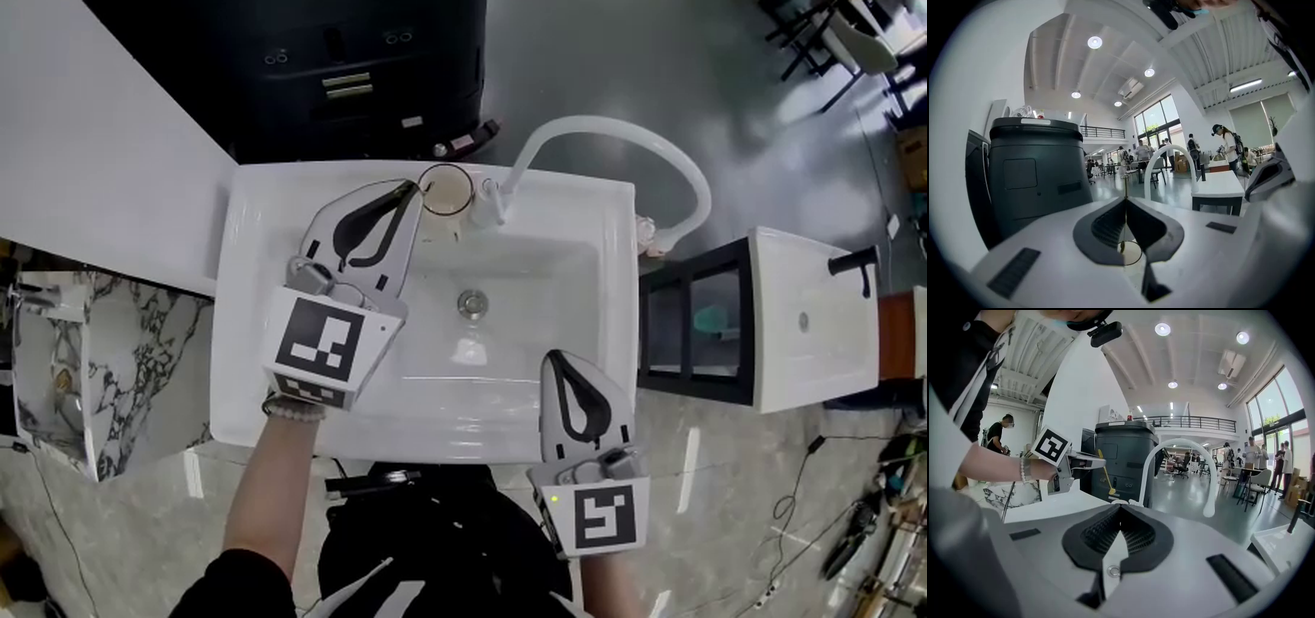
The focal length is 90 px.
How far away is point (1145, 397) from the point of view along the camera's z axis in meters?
4.706

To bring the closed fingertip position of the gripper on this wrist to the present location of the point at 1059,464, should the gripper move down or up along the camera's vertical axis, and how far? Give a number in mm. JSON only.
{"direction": "up", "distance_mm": 48}

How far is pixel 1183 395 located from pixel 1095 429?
19.046 feet

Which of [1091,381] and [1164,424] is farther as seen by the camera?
[1164,424]

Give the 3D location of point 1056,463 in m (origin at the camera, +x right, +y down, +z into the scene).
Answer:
(-0.137, 0.004, 0.163)

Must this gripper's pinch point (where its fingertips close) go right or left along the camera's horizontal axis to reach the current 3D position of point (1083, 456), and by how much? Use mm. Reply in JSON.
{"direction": "left", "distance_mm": 92}

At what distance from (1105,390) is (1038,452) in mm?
2616

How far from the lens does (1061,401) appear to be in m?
0.442

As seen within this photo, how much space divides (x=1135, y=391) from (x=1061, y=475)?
6379 mm

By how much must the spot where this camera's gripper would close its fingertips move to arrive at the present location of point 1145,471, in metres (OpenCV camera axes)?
(0.085, -0.019, 0.188)

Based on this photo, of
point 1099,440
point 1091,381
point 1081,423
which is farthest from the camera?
point 1091,381

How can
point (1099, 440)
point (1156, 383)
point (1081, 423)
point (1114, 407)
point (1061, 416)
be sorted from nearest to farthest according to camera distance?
1. point (1061, 416)
2. point (1081, 423)
3. point (1099, 440)
4. point (1114, 407)
5. point (1156, 383)

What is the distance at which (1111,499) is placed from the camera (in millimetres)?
727

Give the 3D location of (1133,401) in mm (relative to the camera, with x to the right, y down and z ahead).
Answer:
(710, -3753, 5045)

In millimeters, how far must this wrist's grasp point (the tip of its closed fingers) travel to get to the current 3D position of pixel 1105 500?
711

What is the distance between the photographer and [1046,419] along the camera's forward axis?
47.0 cm

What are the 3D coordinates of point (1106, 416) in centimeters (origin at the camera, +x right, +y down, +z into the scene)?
(-34.0, -96.8, 184.5)

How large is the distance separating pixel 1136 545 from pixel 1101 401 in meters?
2.449

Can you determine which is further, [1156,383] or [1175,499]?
[1156,383]

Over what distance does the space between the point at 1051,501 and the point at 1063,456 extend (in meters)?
0.433

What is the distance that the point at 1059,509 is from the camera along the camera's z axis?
36.0 centimetres

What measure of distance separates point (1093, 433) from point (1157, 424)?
473.3 centimetres

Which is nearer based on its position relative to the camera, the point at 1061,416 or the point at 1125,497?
the point at 1061,416

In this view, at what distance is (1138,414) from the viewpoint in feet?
18.541

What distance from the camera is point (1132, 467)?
675mm

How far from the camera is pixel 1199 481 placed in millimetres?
2755

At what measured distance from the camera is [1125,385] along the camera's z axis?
438.0cm
